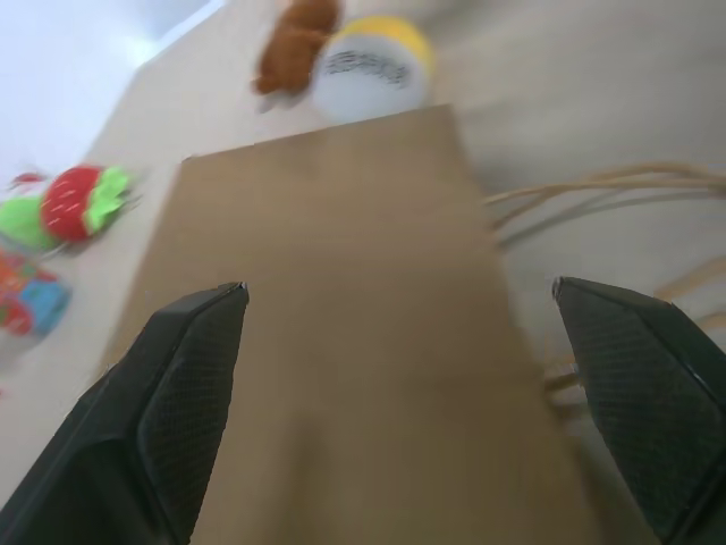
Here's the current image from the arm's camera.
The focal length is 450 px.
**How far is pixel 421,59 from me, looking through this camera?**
Its depth is about 27.4cm.

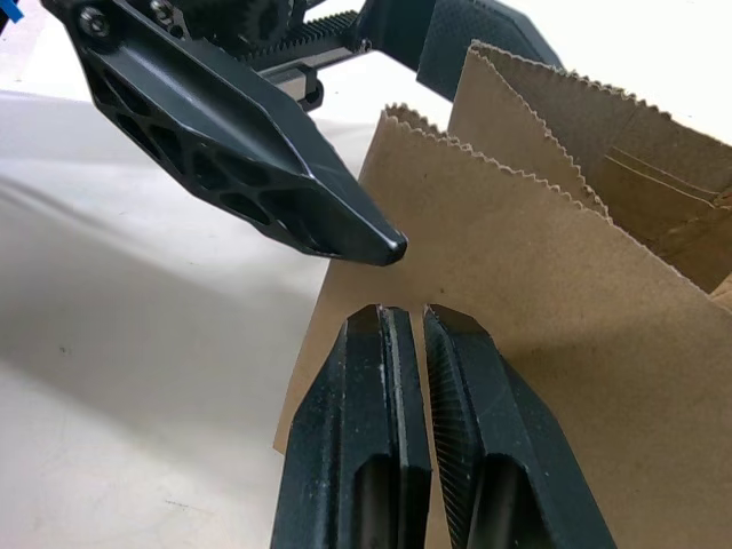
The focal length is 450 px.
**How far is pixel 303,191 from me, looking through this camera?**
Its depth is about 8.6cm.

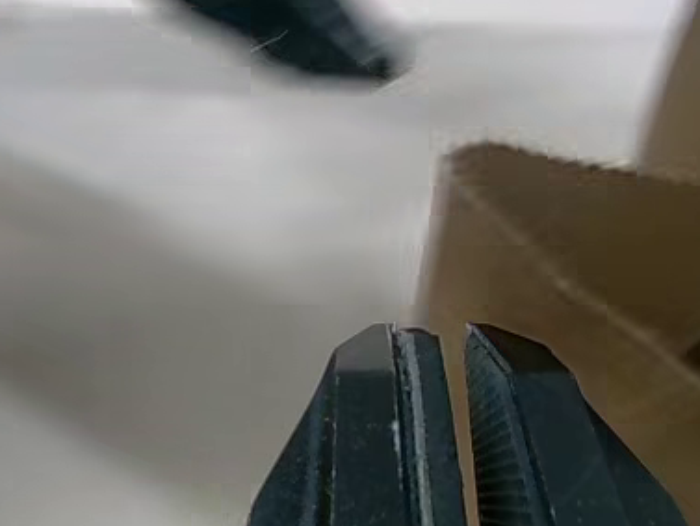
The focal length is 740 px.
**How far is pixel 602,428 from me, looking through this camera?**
Its depth is about 7.0cm.

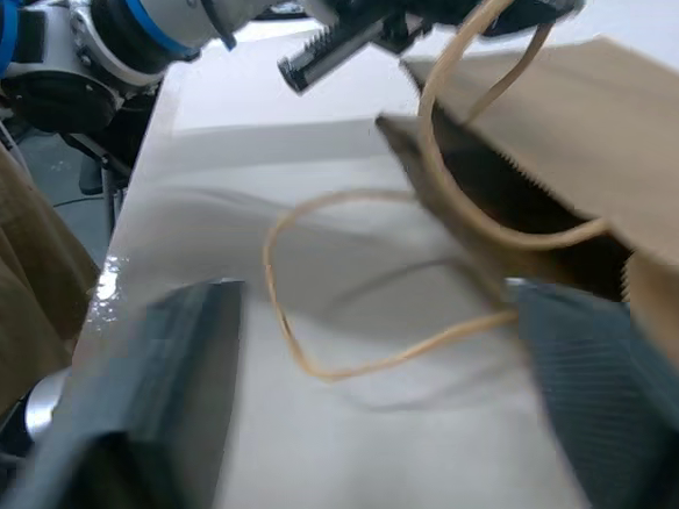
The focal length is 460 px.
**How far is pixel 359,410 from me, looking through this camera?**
Its depth is about 19.7cm.

